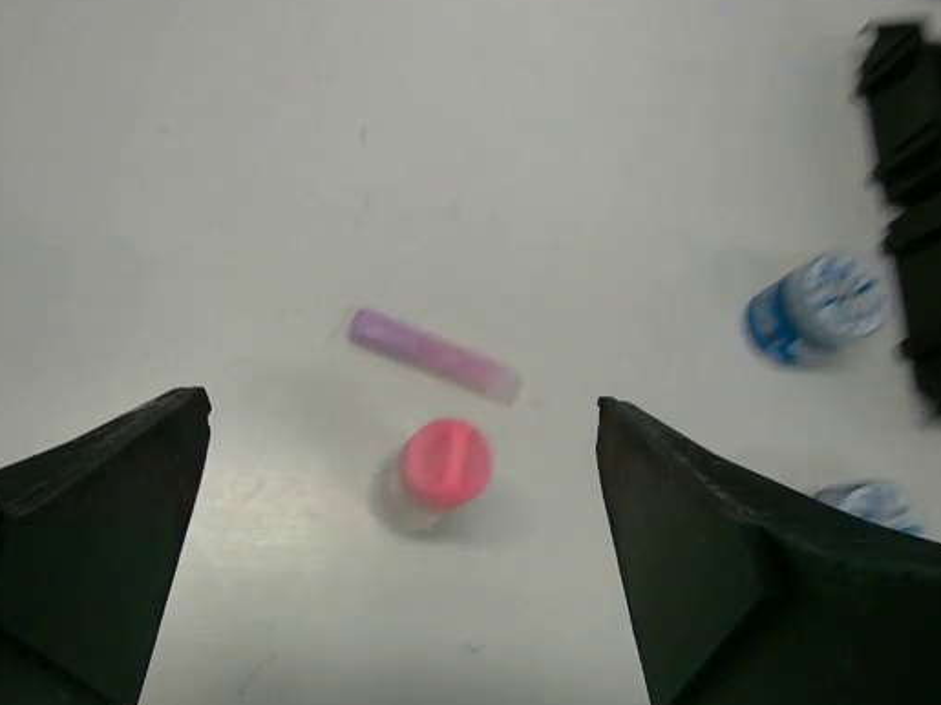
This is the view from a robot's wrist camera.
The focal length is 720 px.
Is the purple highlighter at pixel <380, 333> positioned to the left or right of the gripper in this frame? left
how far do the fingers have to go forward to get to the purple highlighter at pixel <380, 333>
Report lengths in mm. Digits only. 212
